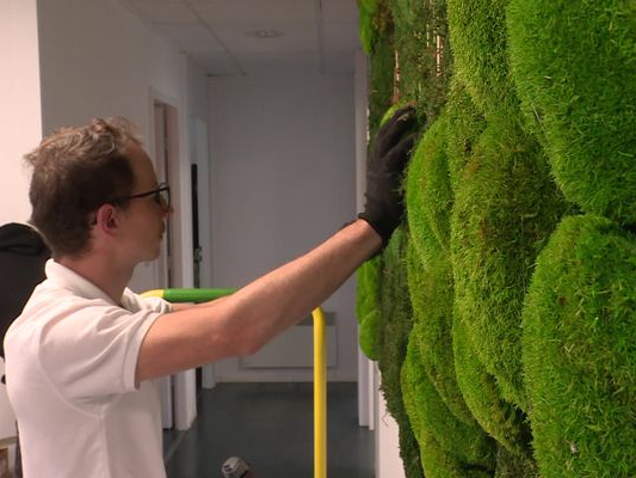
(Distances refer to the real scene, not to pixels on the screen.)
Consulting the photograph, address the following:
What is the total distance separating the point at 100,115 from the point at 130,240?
2488 millimetres

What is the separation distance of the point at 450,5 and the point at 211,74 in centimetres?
618

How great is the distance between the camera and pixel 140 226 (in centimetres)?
126

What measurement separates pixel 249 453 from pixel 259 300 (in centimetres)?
402

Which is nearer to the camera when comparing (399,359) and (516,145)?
(516,145)

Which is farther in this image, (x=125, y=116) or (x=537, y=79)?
(x=125, y=116)

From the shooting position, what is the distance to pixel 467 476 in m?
0.71

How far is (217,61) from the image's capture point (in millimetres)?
5812

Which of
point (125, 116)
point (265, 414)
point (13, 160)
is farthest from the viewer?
point (265, 414)

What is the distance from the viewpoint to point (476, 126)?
0.56 meters

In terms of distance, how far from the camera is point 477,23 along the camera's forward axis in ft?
1.57

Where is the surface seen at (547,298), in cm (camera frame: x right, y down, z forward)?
(11, 3, 35)

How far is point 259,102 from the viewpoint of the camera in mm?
6570

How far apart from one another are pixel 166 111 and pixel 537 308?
5.08 metres

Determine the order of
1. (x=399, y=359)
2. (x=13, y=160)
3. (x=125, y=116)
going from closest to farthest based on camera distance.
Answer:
(x=399, y=359) → (x=13, y=160) → (x=125, y=116)

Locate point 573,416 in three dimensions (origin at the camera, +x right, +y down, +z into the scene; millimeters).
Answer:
(121, 84, 331)

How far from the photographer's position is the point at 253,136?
658 cm

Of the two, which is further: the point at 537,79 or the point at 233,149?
the point at 233,149

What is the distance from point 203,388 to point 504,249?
6435 millimetres

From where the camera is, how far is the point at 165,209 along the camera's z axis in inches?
52.0

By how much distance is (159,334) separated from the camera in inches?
41.7

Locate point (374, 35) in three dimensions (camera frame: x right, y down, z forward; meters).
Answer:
(0.11, -0.42, 1.43)

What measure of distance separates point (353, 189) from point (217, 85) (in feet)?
5.26
